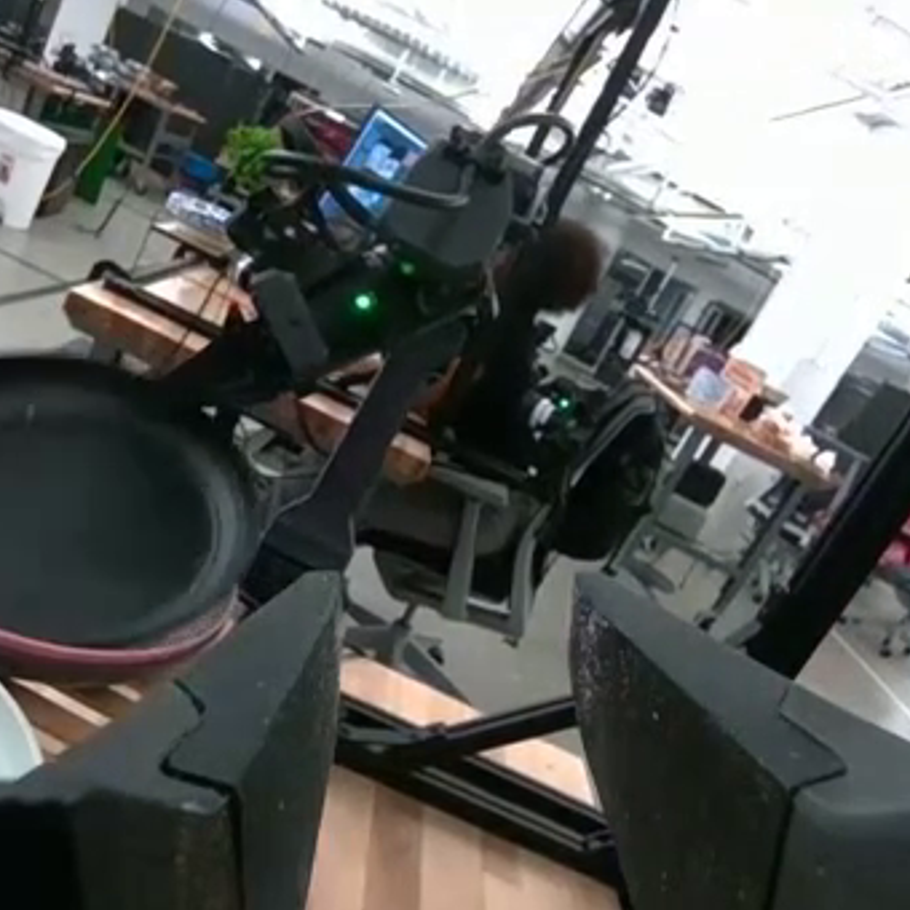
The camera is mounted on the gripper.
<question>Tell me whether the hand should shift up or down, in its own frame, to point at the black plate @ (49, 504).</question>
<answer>down</answer>
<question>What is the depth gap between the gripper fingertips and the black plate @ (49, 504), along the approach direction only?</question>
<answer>13.1in</answer>
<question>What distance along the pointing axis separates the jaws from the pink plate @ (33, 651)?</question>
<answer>8.5in</answer>
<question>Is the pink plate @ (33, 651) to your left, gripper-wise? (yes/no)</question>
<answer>yes</answer>
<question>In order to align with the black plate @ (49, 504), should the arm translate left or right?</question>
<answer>left</answer>
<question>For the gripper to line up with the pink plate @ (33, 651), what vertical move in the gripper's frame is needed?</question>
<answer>5.6in down</answer>
